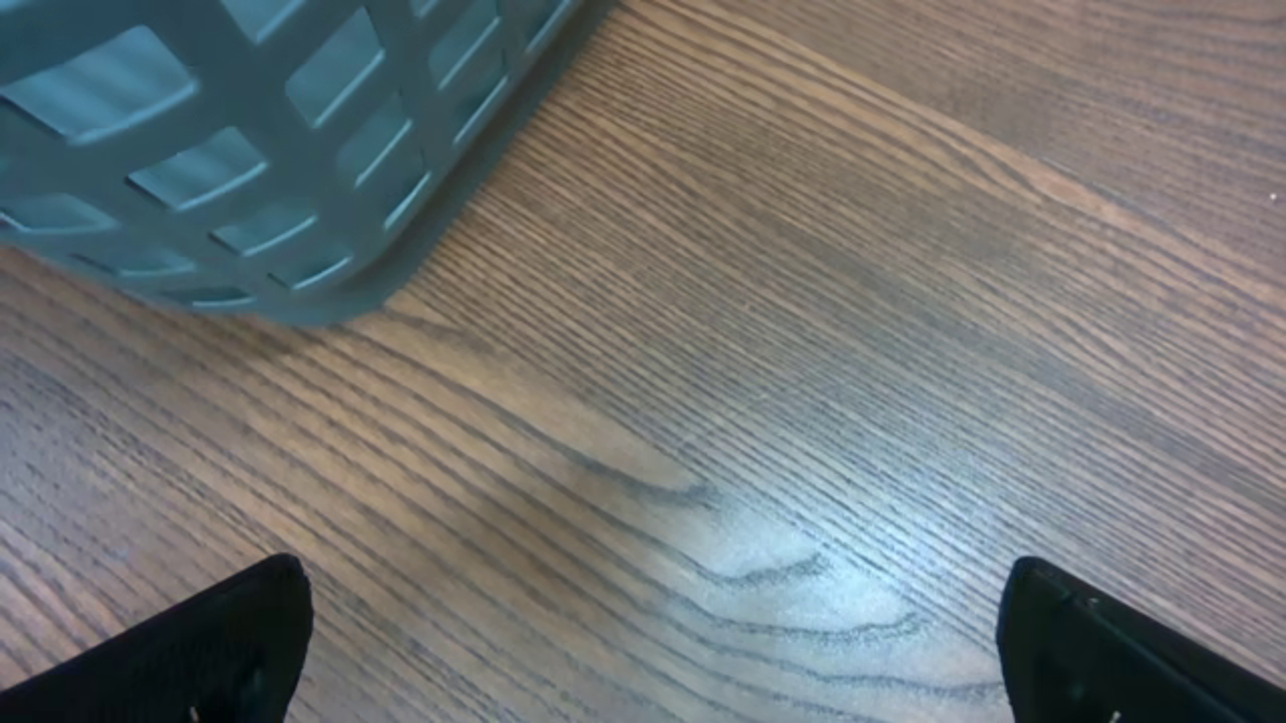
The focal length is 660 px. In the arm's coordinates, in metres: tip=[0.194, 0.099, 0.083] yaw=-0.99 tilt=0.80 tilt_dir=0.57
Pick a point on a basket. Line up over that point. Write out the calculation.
Basket: pixel (390, 87)
Spot straight below the gripper: (635, 594)
Offset right in the picture ≈ -0.052 m
Offset up in the picture ≈ 0.098 m
Picture right, in the arm's axes = (cos(yaw), sin(yaw)) = (cos(-0.99), sin(-0.99)) = (0.549, -0.836)
Picture up, in the arm's axes = (-sin(yaw), cos(yaw)) = (0.836, 0.549)
Move = offset right * picture right + offset up * picture up = -0.052 * (0.549, -0.836) + 0.098 * (0.836, 0.549) = (0.053, 0.097) m
Target = tip + move = (0.194, 0.099) + (0.053, 0.097) = (0.247, 0.196) m
Distance to move = sqrt(0.053^2 + 0.097^2) = 0.111 m
Lined up before moving (within 0.02 m)? 0.111 >= 0.02, so no
